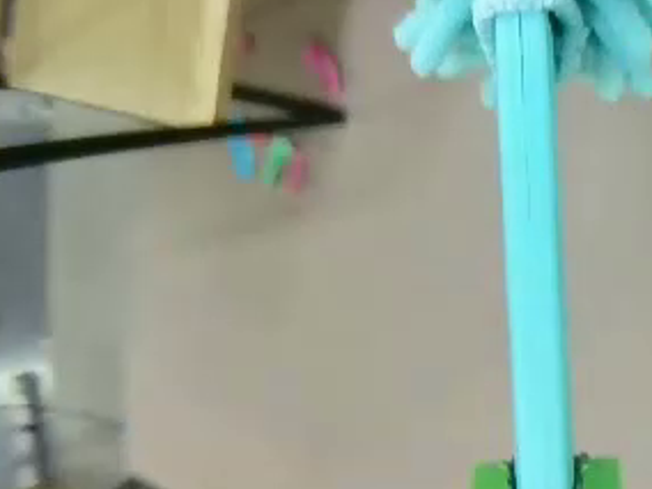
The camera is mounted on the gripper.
I'm trying to figure out if the spot at (x=637, y=414) or the spot at (x=269, y=354) is closer to the camera. Which?
a. the spot at (x=269, y=354) b. the spot at (x=637, y=414)
b

Work out how far the spot at (x=249, y=483) is from the camera's viewpoint.
a. 0.118 meters b. 0.748 meters c. 0.218 meters d. 0.404 meters
b

Distance of the spot at (x=460, y=400) from the lens?
a. 0.622 meters b. 0.285 meters c. 0.130 meters d. 1.359 meters
a

